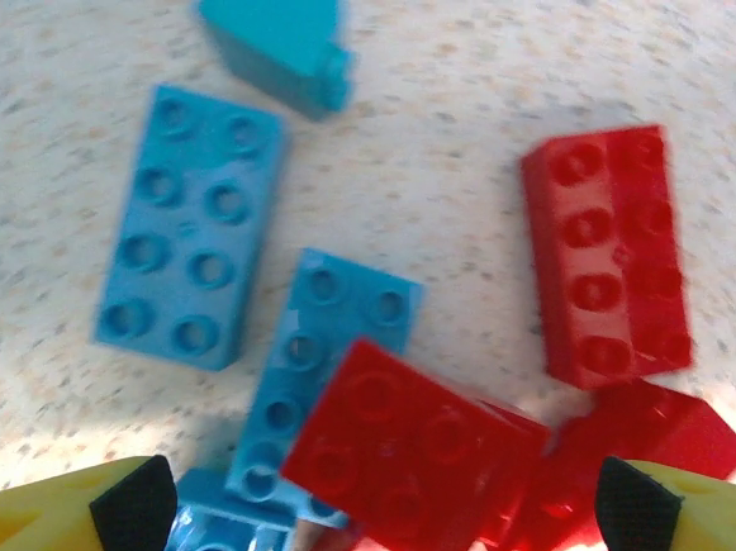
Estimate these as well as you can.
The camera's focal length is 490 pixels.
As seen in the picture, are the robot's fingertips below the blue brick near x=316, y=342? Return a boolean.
true
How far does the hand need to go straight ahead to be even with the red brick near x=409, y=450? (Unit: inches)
0.3 inches
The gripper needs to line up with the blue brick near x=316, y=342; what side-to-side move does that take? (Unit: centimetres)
1.7 centimetres to the left
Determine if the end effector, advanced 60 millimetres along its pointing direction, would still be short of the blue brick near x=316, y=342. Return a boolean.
false
